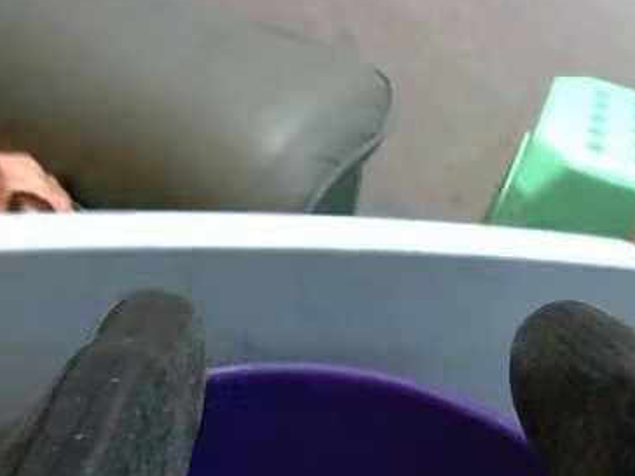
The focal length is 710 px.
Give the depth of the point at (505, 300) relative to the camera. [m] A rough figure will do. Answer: 0.33 m
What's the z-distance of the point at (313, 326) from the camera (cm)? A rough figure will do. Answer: 31 cm
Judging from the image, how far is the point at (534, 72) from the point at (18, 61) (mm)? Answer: 617 mm
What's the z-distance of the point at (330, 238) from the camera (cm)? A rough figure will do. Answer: 30 cm
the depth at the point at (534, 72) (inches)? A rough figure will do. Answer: 36 in
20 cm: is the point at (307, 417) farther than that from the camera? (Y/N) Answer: Y
